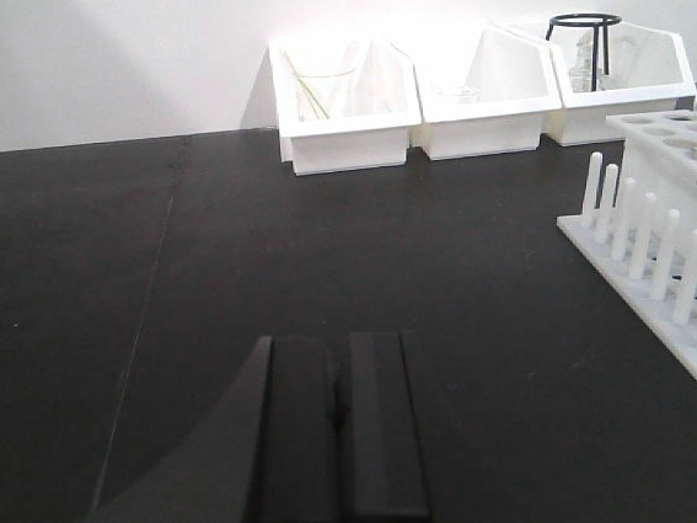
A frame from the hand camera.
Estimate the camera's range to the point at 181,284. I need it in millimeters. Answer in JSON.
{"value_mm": 496}
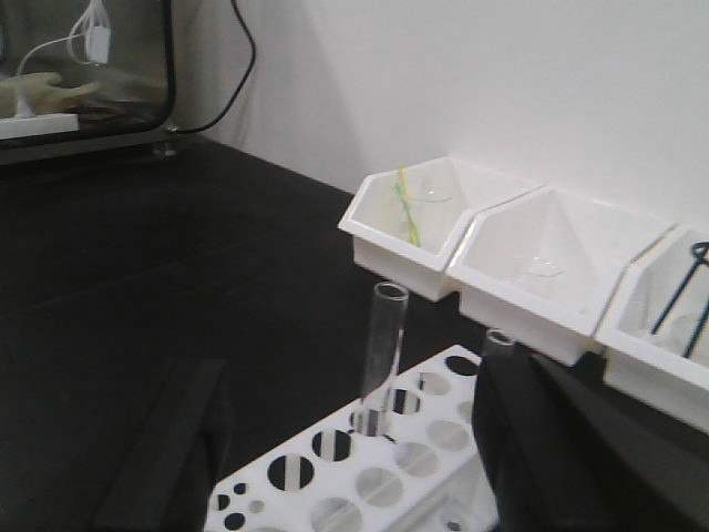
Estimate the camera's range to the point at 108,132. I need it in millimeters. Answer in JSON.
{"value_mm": 958}
